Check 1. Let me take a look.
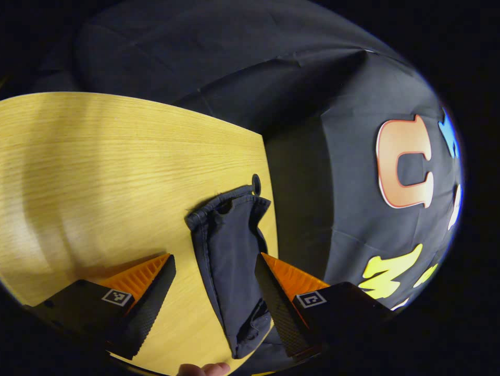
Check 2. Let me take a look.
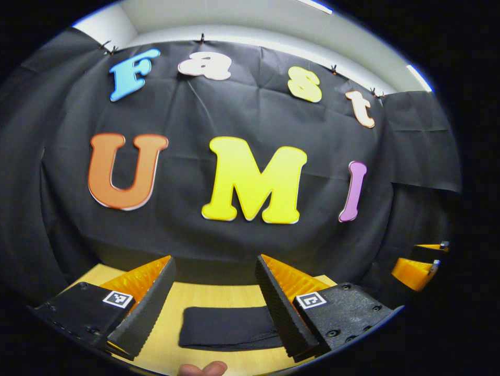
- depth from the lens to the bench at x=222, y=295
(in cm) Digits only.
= 55.3
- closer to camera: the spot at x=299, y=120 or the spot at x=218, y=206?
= spot at x=218, y=206
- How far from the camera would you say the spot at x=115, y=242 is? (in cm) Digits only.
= 42.4
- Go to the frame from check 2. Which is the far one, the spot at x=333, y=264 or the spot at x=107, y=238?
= spot at x=333, y=264
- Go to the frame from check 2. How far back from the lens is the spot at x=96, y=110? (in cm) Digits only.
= 38.8
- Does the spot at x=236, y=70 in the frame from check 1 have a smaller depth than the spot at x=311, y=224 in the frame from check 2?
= Yes.
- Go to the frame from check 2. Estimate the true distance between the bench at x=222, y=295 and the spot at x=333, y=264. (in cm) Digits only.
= 60.0
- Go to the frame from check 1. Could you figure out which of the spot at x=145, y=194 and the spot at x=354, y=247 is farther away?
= spot at x=354, y=247
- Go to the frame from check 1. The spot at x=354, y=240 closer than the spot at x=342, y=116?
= No.
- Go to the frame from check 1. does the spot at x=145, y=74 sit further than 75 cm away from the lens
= No.
